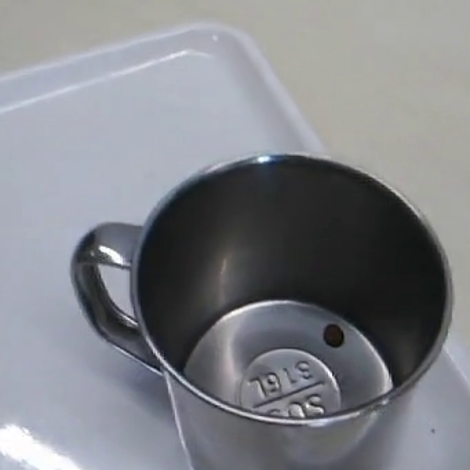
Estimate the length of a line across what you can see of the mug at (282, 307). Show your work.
Physical size ≈ 11.1 cm
Endpoints: (191, 178), (389, 459)
Size in the image = √((389 - 191)² + (459 - 178)²) = 344 px
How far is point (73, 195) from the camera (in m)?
0.302
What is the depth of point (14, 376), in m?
0.248
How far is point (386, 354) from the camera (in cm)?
23.3
